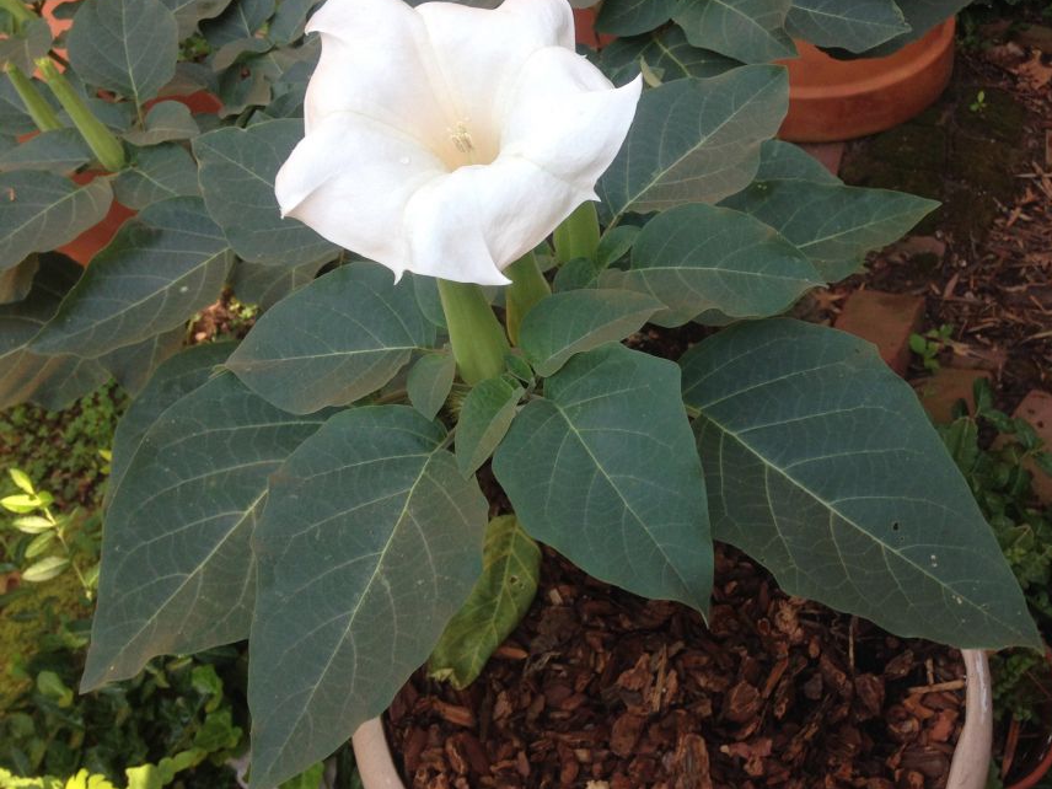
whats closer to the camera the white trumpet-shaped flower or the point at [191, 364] I'd say the white trumpet-shaped flower.
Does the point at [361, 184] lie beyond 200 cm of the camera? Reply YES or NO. NO
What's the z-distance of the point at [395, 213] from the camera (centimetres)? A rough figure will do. I'd estimate 71 cm.
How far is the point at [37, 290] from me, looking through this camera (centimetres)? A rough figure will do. About 100 cm from the camera.
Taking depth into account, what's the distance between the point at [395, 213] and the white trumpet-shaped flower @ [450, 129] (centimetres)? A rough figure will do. Around 8 cm, point to point.
